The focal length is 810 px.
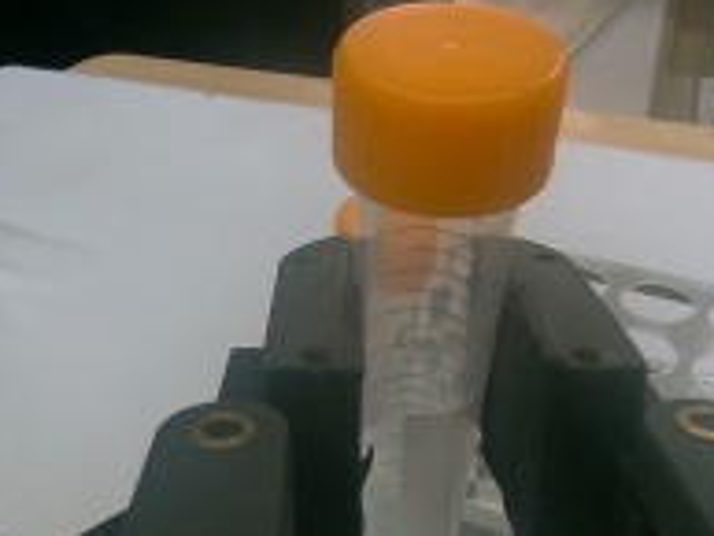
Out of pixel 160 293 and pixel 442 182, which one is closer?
pixel 442 182

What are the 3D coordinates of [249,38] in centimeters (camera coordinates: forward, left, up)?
(153.6, 20.1, 42.9)

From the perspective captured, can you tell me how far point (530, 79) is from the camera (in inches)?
2.42

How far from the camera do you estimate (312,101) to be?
1.999ft

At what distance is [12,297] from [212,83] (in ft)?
1.104

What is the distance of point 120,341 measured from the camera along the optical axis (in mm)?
335

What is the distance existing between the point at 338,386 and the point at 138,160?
44.1cm

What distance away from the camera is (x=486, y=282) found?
7.3 cm

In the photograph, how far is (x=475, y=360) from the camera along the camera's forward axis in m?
0.081

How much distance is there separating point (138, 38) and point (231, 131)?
0.973 metres

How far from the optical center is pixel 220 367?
317 millimetres

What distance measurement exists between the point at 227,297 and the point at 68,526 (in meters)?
0.131

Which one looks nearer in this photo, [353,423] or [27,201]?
[353,423]

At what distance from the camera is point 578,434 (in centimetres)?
7.6

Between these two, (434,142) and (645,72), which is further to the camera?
(645,72)

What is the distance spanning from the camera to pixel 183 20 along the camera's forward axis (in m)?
1.434

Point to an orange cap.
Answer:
(442, 109)

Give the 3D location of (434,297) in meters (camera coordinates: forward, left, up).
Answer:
(0.072, -0.007, -0.003)
